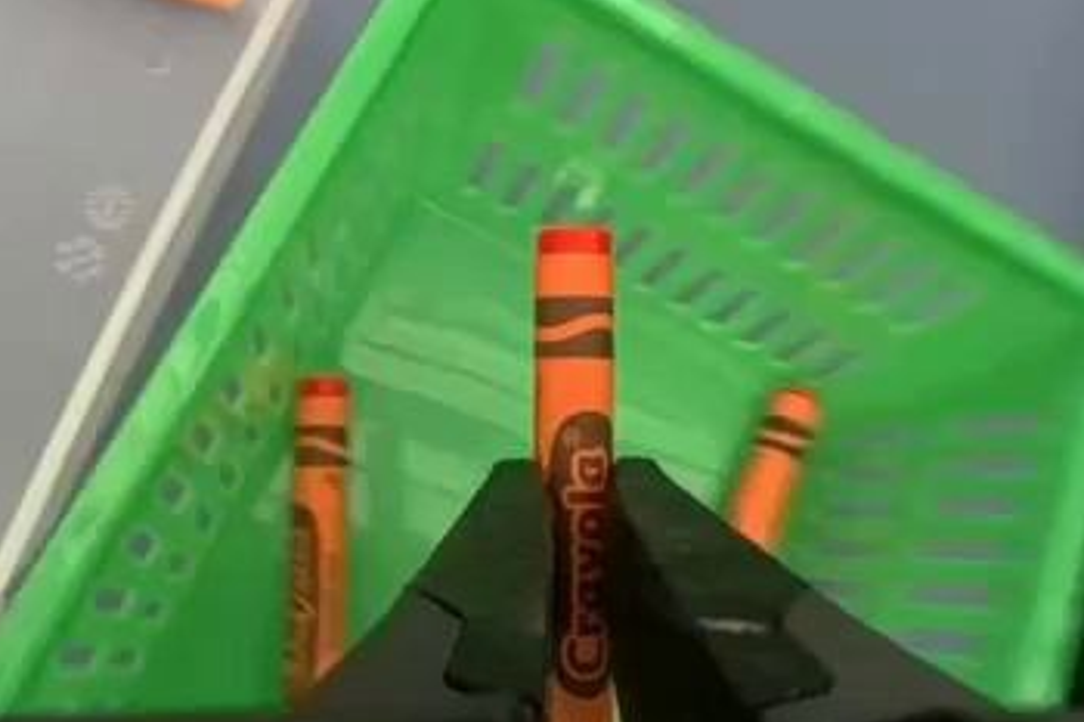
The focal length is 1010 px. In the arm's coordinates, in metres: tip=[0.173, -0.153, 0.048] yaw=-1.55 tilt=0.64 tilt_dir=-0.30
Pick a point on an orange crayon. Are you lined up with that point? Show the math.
Orange crayon: pixel (571, 264)
Spot straight below the gripper: (477, 552)
Error right in the image ≈ -0.005 m, after correcting for the viewing angle (in raw pixels, the point is right of the landing spot)
Error up in the image ≈ 0.025 m
Image right, in the arm's axes = (cos(yaw), sin(yaw)) = (cos(-1.55), sin(-1.55)) = (0.021, -1.000)
Image up, in the arm's axes = (-sin(yaw), cos(yaw)) = (1.000, 0.021)
Move = error right * image right + error up * image up = -0.005 * (0.021, -1.000) + 0.025 * (1.000, 0.021) = (0.025, 0.006) m
New position = tip + move = (0.173, -0.153) + (0.025, 0.006) = (0.198, -0.147) m
Distance to move = sqrt(0.025^2 + 0.006^2) = 0.026 m
Lined up (within 0.02 m)? 0.026 >= 0.02, so no
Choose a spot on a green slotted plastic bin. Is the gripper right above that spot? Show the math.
Green slotted plastic bin: pixel (537, 103)
Spot straight below the gripper: (477, 552)
Error right in the image ≈ 0.002 m
Error up in the image ≈ 0.065 m
Image right, in the arm's axes = (cos(yaw), sin(yaw)) = (cos(-1.55), sin(-1.55)) = (0.021, -1.000)
Image up, in the arm's axes = (-sin(yaw), cos(yaw)) = (1.000, 0.021)
Move = error right * image right + error up * image up = 0.002 * (0.021, -1.000) + 0.065 * (1.000, 0.021) = (0.065, -0.001) m
New position = tip + move = (0.173, -0.153) + (0.065, -0.001) = (0.238, -0.154) m
Distance to move = sqrt(0.065^2 + (-0.001)^2) = 0.065 m
Lined up (within 0.02 m)? 0.065 >= 0.02, so no
